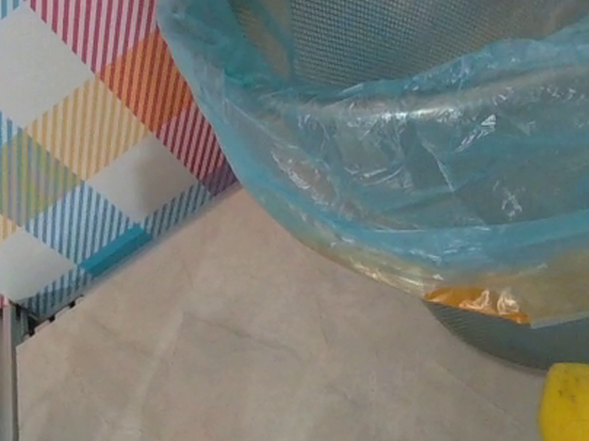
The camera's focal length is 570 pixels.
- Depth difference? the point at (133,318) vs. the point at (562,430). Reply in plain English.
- How much farther the point at (133,318) is than the point at (562,430) from the camera: 17.8 inches.
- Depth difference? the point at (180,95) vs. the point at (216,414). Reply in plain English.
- How much farther the point at (180,95) is than the point at (216,414) from the camera: 3.7 inches.
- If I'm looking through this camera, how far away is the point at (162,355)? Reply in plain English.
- The point at (162,355) sits 19.9 inches from the camera.
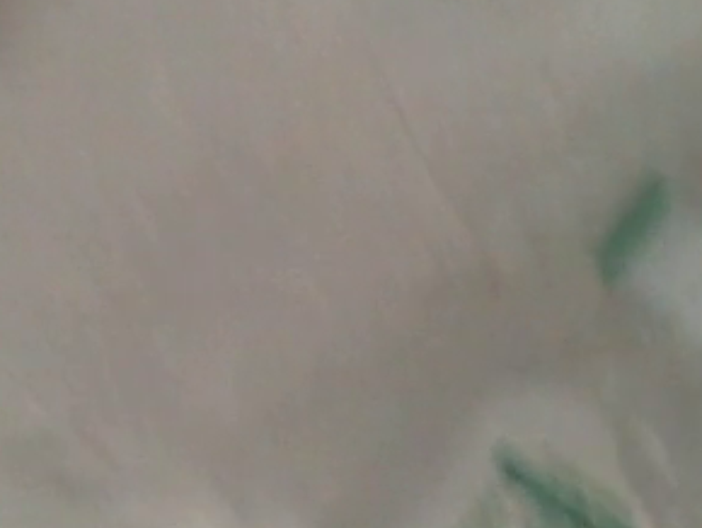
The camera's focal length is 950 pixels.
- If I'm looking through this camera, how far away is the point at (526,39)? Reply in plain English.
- The point at (526,39) sits 8.2 inches from the camera.
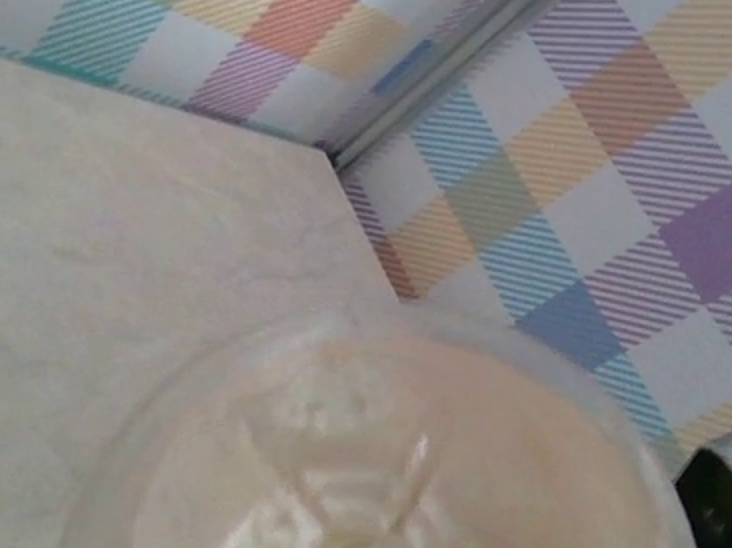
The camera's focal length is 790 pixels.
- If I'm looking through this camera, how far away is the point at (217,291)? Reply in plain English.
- The point at (217,291) sits 25.1 inches from the camera.
